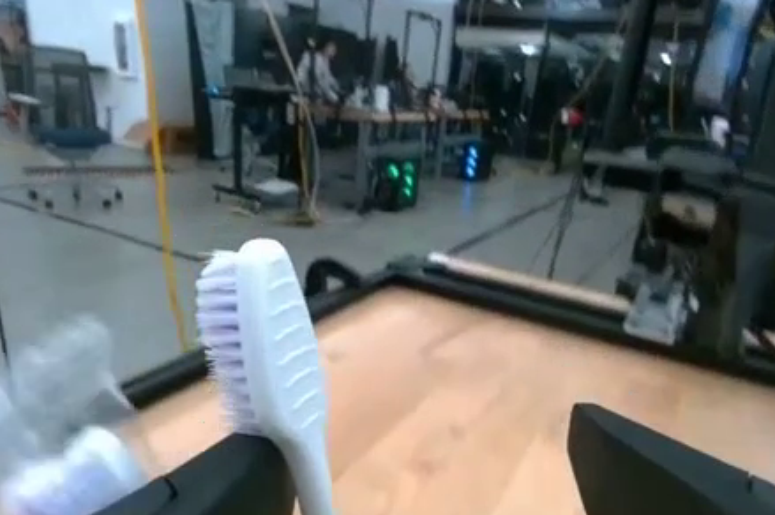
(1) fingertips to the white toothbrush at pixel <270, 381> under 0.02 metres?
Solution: No
